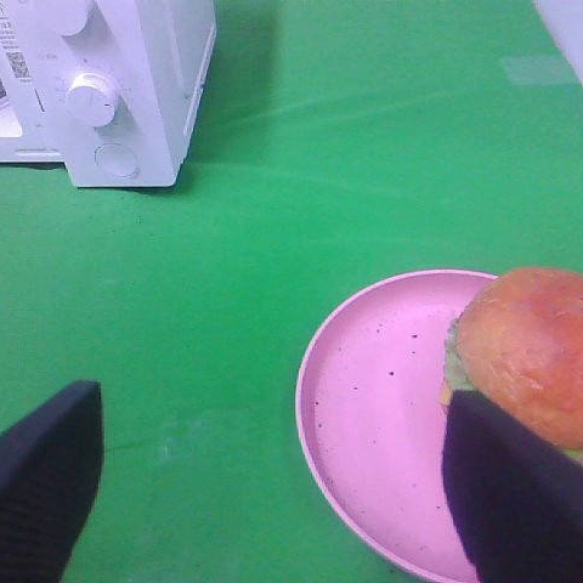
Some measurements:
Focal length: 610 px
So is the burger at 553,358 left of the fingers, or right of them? I'm going with right.
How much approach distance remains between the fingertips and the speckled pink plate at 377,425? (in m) About 0.217 m.
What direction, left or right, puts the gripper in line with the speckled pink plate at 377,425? For the speckled pink plate at 377,425, it's right.
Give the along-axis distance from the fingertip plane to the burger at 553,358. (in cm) Roughly 16.9 cm ahead of the tips.
